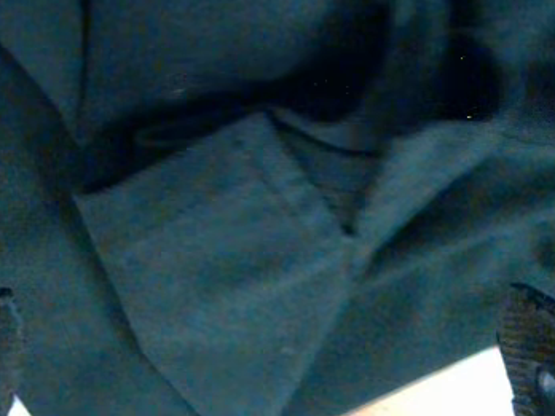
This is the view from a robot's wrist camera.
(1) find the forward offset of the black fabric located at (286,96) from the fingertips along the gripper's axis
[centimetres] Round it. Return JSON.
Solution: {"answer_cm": 8}
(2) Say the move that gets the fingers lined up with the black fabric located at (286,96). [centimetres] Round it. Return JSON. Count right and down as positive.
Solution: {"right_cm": 1, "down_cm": -1}
